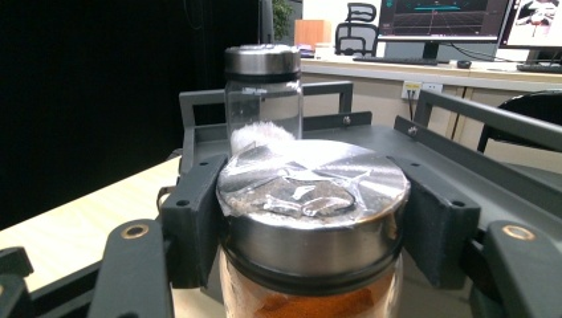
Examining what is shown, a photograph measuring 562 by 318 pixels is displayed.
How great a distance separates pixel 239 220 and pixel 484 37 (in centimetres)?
191.1

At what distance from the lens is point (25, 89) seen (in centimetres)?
105.0

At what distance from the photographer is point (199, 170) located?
0.09 meters

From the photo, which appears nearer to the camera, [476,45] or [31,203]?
[31,203]

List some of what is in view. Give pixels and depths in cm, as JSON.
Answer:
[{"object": "jar", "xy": [312, 219], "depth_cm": 6.7}]

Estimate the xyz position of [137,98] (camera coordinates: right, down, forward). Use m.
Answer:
(-0.714, -0.300, 1.433)

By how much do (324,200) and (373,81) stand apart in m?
1.58

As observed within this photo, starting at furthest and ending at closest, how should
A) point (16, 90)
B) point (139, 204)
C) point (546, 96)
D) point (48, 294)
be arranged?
point (16, 90), point (546, 96), point (139, 204), point (48, 294)

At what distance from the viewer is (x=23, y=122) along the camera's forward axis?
1.06 m

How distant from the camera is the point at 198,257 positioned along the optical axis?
0.07m

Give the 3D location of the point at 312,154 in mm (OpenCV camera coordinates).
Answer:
(11, -2, 98)

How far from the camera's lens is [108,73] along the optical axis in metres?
1.29

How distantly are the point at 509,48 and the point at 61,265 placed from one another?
6.233 ft

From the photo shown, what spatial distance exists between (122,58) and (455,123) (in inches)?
63.69

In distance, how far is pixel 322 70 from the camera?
5.304ft

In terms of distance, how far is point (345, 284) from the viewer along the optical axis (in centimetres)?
7.0

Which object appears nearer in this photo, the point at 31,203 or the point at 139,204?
the point at 139,204

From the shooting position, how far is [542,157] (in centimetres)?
91.7
